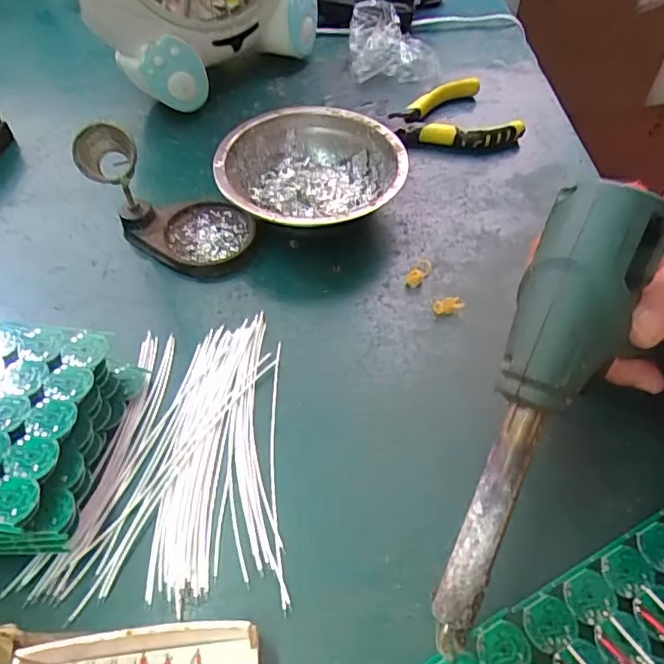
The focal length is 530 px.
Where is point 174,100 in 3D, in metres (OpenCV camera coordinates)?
(-0.126, -0.185, 0.427)

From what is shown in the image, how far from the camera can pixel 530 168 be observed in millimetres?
407

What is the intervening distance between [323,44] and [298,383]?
1.124ft

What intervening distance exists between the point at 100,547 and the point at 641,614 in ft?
0.79

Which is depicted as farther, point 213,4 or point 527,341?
point 213,4

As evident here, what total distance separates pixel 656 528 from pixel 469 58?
1.360 ft

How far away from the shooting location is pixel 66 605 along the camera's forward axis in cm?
23.5

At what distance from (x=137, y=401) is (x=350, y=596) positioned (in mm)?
152

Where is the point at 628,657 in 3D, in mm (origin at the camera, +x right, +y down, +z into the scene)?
(120, 132, 214)

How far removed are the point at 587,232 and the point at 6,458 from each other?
250 mm

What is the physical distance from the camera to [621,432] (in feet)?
0.92

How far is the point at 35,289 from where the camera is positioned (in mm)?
346

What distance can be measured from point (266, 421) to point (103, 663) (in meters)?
0.13

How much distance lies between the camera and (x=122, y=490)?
265mm

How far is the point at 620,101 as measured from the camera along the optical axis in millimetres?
804

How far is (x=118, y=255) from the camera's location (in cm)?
35.7

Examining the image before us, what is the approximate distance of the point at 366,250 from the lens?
366 mm

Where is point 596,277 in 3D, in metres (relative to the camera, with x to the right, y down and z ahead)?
(0.094, -0.019, 0.187)

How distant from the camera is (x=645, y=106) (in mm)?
813

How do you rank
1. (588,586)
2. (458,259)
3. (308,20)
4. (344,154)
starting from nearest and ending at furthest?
(588,586) < (458,259) < (344,154) < (308,20)

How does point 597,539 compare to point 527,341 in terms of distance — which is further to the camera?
point 597,539

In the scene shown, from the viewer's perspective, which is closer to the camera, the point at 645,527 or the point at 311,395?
the point at 645,527

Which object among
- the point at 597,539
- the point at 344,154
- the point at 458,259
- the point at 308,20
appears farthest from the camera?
the point at 308,20
